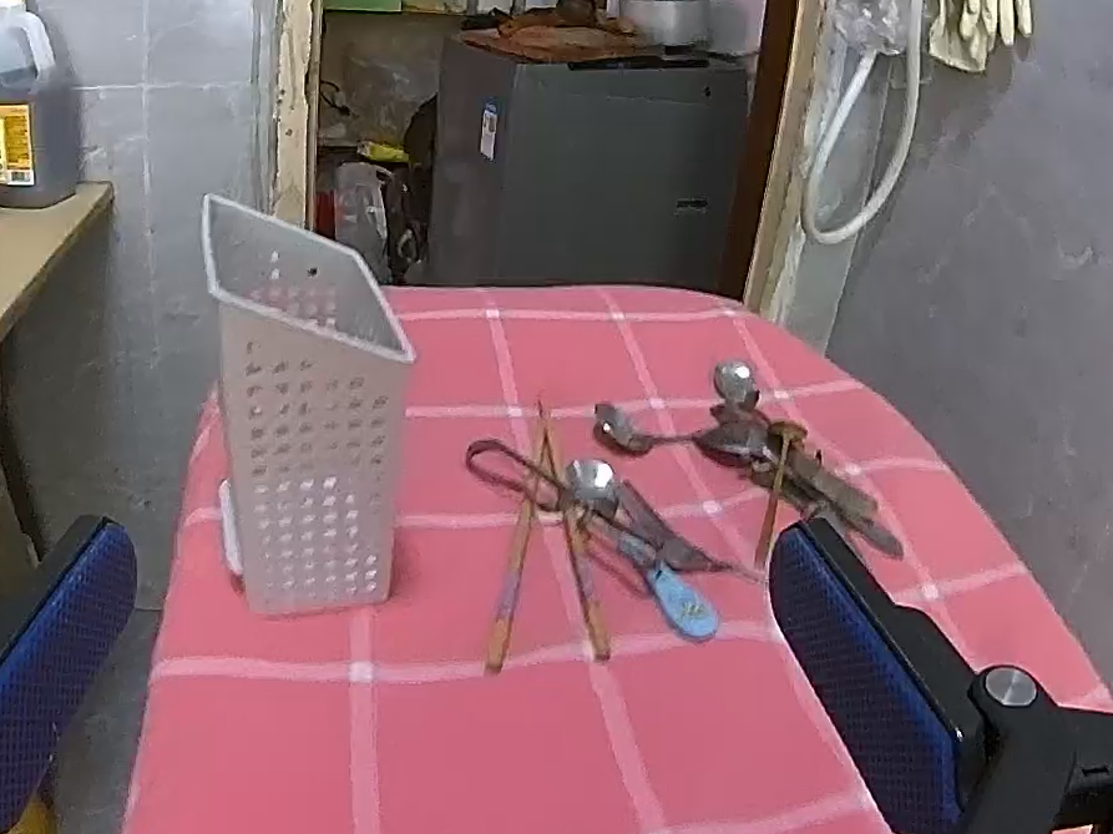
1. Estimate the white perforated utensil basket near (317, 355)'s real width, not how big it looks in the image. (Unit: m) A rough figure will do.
Just about 0.07 m.
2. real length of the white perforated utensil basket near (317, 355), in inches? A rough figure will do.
Maybe 7 in.
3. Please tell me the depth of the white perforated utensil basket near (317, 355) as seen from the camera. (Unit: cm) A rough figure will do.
Depth: 28 cm.
